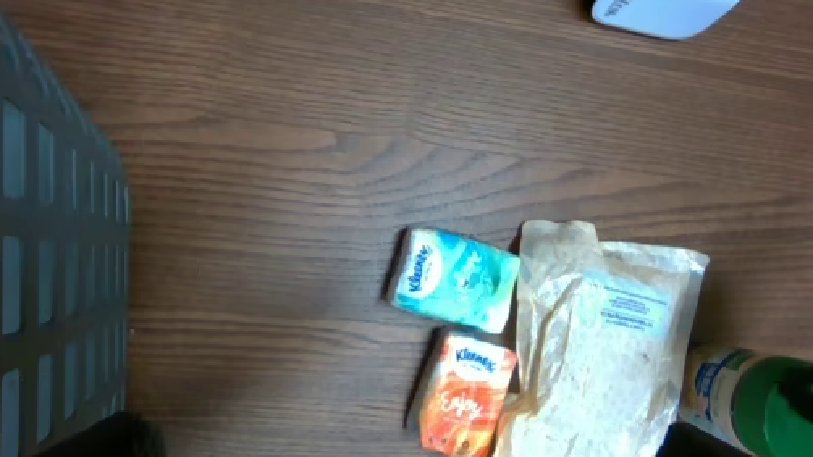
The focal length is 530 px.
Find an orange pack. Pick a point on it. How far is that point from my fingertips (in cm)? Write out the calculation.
Where the fingertips would meet: at (400, 445), depth ≈ 9.5 cm
Orange pack: at (458, 404), depth ≈ 33.2 cm
Forward = object depth − fingertip depth = 33.2 − 9.5 = 23.7 cm
Right of the fingertips ≈ 3.4 cm
Down from the fingertips ≈ 5.8 cm
Total distance = √(forward² + right² + down²) = √(23.7² + 3.4² + 5.8²) = 24.6 cm
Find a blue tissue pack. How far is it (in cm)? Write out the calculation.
Pixel: (454, 276)
Edge pixels: (396, 262), (511, 293)
Apparent size = √((511 − 396)² + (293 − 262)²) = 119 px
True size ≈ 7.6 cm
Distance = focal length × true size / apparent size = 530 × 7.6 / 119 = 33.8 cm
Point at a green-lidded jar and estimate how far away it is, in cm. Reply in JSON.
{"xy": [734, 406], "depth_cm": 33.1}
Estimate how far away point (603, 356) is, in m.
0.338
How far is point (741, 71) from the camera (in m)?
0.405
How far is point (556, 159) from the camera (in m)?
0.373
